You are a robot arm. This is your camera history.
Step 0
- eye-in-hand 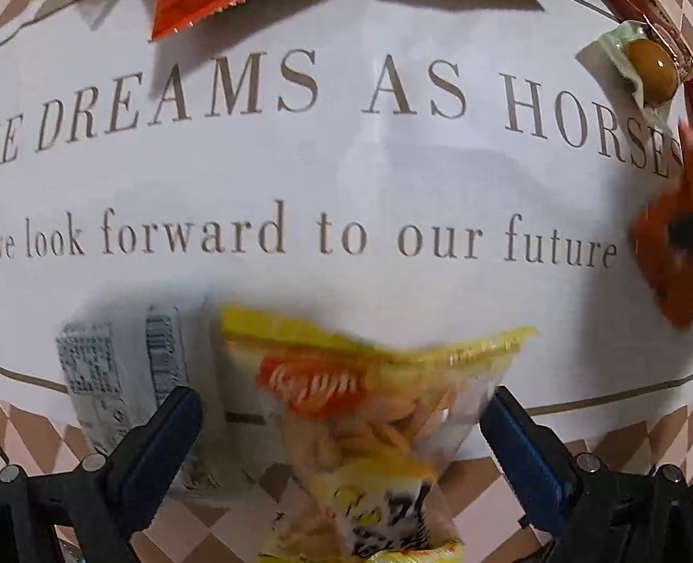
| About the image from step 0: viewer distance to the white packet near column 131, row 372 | 0.152 m |
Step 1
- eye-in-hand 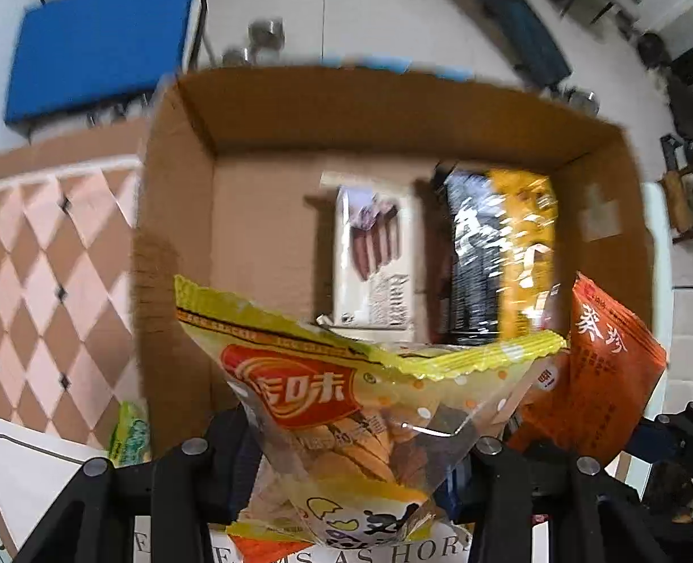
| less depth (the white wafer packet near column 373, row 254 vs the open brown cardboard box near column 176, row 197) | the open brown cardboard box |
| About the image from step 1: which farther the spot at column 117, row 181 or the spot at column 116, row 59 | the spot at column 116, row 59 |
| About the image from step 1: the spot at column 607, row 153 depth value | 0.212 m |
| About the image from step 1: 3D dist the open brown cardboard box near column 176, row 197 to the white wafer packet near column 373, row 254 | 0.130 m |
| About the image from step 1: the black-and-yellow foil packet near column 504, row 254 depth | 0.229 m |
